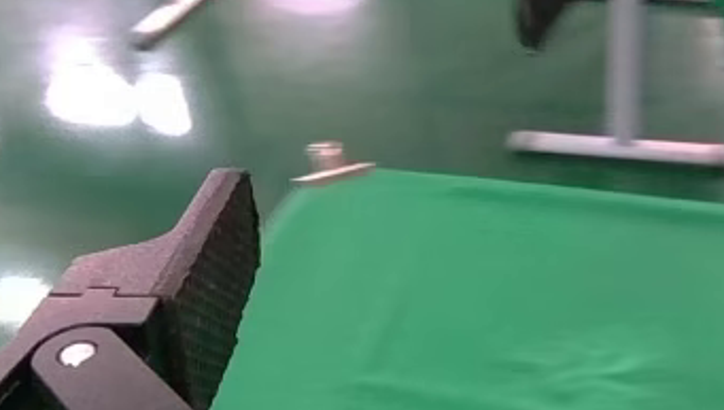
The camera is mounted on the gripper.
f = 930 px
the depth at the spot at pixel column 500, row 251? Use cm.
86.7 cm.
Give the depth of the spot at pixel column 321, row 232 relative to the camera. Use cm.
92.2 cm.
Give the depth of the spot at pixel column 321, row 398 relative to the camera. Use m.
0.753 m.
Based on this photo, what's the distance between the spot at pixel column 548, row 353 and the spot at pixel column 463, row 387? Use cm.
7.8 cm.
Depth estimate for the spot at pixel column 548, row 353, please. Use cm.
75.9 cm.
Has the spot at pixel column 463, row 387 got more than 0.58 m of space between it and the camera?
Yes.
